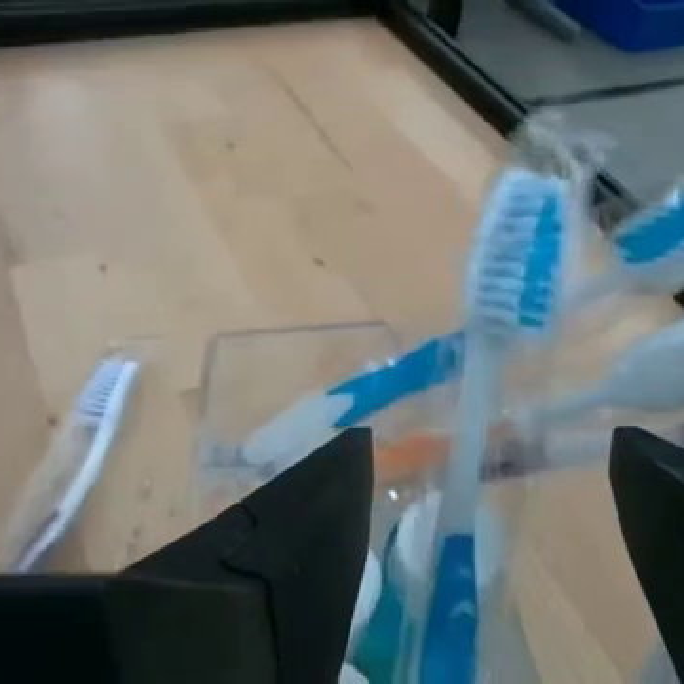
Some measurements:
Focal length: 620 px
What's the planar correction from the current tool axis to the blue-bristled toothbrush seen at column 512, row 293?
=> The gripper should go 0.6 centimetres to the right and 2.0 centimetres up.
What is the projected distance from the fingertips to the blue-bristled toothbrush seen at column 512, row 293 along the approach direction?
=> Close to 2.9 centimetres.
